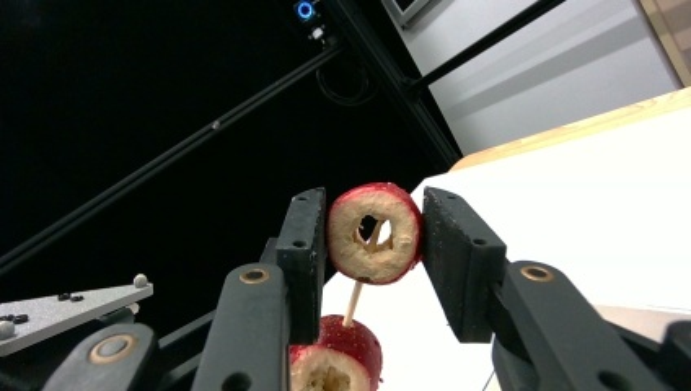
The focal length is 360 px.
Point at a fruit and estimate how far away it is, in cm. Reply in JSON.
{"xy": [375, 263], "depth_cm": 9.6}
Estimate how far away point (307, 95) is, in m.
1.475
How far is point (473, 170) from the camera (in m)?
0.523
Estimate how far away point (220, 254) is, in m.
1.284
